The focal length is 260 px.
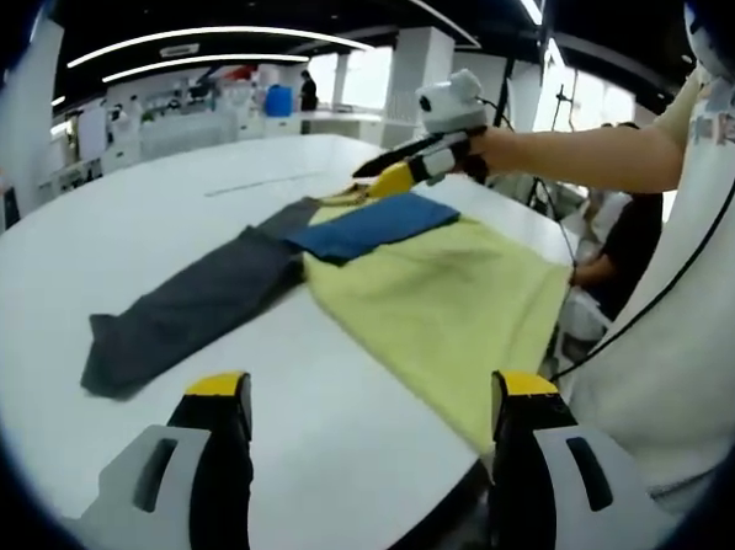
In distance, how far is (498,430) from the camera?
0.078 metres

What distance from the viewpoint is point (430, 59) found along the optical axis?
2939 mm

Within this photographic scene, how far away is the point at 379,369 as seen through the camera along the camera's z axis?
0.679 feet

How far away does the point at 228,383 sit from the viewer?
0.298 ft

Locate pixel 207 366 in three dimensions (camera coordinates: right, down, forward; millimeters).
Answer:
(-136, 79, 183)

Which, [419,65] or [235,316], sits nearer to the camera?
[235,316]

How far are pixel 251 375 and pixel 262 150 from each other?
2.632 ft

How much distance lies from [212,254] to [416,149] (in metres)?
0.294

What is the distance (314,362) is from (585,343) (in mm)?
926

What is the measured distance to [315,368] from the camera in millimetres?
200

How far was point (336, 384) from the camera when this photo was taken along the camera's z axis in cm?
19.2

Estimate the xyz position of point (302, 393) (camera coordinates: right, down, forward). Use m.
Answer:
(-0.050, 0.090, 0.181)

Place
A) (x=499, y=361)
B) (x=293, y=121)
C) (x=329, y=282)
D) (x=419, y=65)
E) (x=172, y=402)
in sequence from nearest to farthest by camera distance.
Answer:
1. (x=172, y=402)
2. (x=499, y=361)
3. (x=329, y=282)
4. (x=293, y=121)
5. (x=419, y=65)

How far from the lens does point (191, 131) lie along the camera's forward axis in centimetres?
79.9

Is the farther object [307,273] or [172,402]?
[307,273]

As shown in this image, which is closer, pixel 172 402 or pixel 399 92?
pixel 172 402

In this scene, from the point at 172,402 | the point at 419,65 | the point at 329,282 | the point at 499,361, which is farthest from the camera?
the point at 419,65

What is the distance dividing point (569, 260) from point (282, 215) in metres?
0.543

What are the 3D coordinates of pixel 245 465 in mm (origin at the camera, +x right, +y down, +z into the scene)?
(-45, 71, 70)

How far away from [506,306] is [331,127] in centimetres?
325.9

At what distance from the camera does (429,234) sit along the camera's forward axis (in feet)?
1.289

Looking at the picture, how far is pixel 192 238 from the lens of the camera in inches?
12.57

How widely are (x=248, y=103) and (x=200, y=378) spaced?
8.021 feet
